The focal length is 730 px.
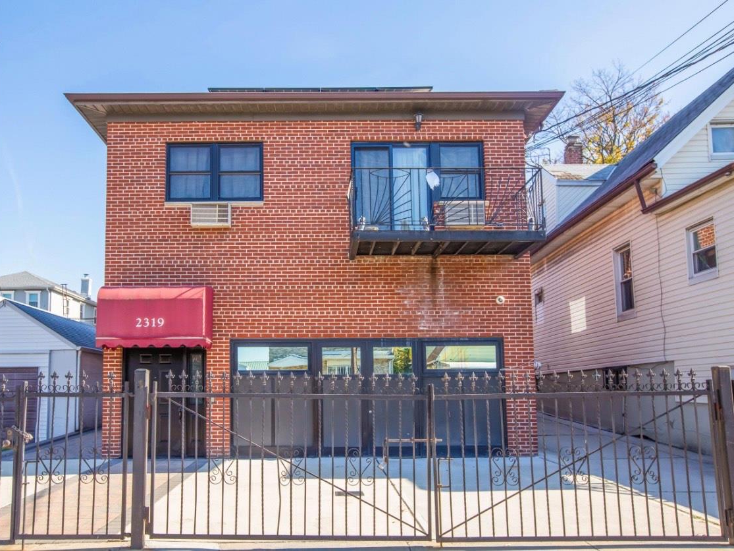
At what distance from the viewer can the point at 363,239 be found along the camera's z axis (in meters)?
12.0

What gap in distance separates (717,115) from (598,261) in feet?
13.9

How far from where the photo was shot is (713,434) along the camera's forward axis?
6994 millimetres

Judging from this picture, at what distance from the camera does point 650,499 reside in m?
8.88

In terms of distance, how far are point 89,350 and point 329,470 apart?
10443 mm

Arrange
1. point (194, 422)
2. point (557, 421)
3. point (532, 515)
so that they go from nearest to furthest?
1. point (557, 421)
2. point (532, 515)
3. point (194, 422)

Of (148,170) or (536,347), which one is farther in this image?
(536,347)

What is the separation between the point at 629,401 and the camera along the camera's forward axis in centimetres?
1523

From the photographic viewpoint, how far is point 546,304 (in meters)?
21.3

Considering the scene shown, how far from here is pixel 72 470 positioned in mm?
11795

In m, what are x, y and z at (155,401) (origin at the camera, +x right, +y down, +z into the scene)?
(-2.07, 1.24, 7.13)

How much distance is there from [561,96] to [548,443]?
6730 millimetres

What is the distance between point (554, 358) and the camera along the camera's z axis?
20.5 m

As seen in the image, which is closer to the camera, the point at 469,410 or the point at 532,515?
the point at 532,515

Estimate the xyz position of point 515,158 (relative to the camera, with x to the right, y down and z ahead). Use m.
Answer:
(2.77, -2.17, 13.53)

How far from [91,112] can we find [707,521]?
11.8 metres

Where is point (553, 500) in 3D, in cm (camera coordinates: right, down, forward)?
(230, 278, 899)

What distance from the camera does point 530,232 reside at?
12197 mm

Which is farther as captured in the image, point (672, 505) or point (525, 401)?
point (525, 401)

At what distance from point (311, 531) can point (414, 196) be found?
7360mm

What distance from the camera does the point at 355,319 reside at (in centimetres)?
1309

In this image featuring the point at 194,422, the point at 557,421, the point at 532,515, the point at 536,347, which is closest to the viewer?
the point at 557,421

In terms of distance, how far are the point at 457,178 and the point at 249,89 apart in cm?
450
